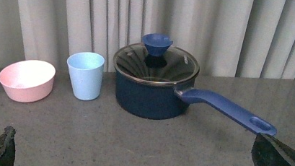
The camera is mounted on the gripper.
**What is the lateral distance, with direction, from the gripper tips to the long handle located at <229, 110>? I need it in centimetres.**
right 16.6

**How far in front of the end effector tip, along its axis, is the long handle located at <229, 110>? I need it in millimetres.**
256

